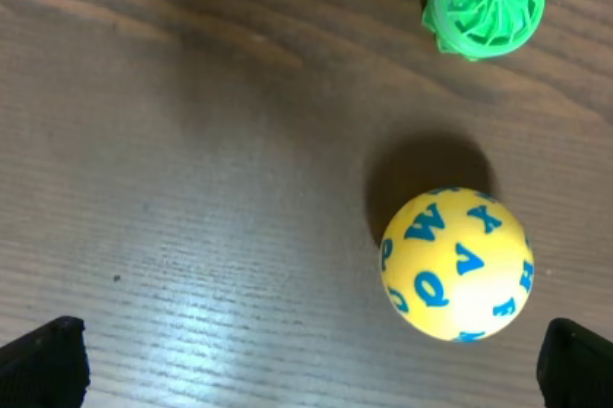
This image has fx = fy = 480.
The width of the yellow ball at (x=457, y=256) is 60 millimeters.
